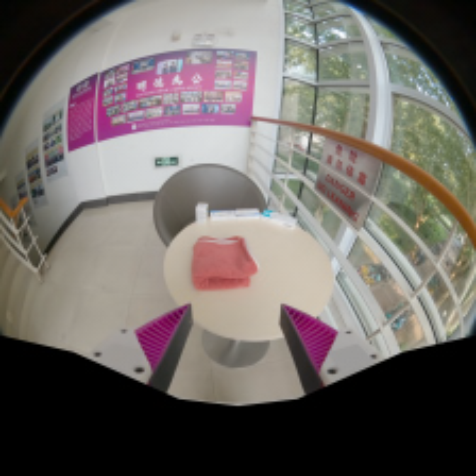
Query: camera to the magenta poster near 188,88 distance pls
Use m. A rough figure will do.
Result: 1.67
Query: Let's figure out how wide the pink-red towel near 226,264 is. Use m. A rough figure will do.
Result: 0.18
